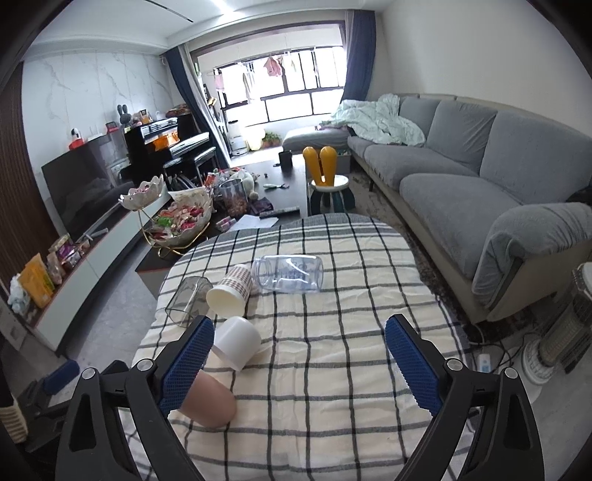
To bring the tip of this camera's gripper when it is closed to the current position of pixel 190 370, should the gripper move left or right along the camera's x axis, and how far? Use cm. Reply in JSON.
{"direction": "left", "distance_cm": 4.7}

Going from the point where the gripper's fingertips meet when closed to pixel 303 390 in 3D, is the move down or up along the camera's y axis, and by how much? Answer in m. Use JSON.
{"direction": "down", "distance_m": 0.149}

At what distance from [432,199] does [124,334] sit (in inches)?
68.11

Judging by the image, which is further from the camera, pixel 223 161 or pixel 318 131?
pixel 223 161

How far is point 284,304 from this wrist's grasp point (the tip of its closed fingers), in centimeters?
28.2

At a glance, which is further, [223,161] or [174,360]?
[223,161]

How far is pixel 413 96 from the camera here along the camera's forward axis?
192.9cm

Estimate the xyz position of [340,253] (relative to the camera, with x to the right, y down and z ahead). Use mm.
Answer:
(89, -2, 492)

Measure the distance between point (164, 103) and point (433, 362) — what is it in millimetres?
3892

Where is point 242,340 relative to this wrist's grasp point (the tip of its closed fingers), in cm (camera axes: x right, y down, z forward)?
(-8.1, 8.3, 16.8)

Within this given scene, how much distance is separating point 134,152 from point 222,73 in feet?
8.847

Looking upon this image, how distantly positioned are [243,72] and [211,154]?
6.640 feet

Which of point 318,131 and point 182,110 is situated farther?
point 182,110

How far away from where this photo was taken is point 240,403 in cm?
26.4

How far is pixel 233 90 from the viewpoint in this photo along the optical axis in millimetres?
3513

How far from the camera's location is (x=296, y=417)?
24.1 centimetres

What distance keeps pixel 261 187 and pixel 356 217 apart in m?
0.715

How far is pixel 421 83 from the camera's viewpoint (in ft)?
5.698

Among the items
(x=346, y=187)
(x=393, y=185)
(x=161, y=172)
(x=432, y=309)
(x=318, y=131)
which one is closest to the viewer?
(x=432, y=309)

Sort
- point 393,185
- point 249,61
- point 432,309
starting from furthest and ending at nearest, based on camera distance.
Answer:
point 249,61
point 393,185
point 432,309

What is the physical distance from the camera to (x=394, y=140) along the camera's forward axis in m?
1.618

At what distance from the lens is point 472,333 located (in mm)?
658

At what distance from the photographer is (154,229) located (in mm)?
735

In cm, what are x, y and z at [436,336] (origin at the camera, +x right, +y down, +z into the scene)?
(21.4, 12.8, 29.6)

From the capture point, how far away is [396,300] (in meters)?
0.368

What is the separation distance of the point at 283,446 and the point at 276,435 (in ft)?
0.060

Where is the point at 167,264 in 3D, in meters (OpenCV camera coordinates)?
(-0.481, 0.035, 0.733)
